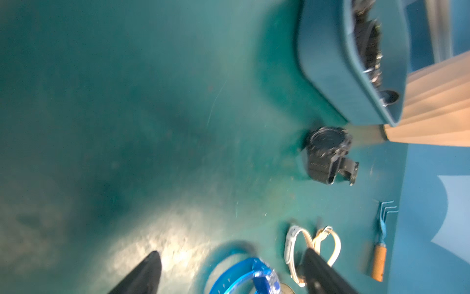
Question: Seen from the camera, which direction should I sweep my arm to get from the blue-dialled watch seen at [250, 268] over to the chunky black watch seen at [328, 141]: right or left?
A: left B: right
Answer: B

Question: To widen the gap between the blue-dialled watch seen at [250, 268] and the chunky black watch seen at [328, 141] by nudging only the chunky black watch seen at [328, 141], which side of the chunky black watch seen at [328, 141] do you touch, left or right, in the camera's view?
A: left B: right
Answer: A

